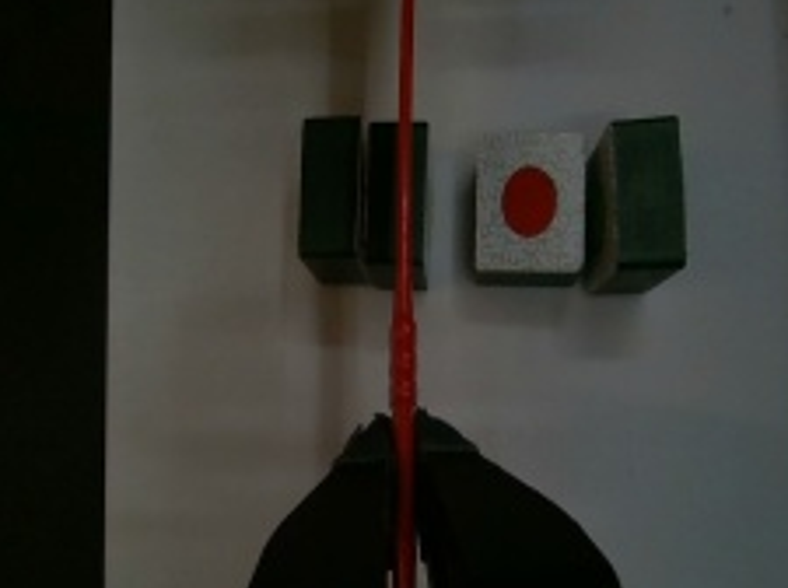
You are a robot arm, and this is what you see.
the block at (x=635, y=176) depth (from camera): 0.173 m
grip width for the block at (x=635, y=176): 0.030 m
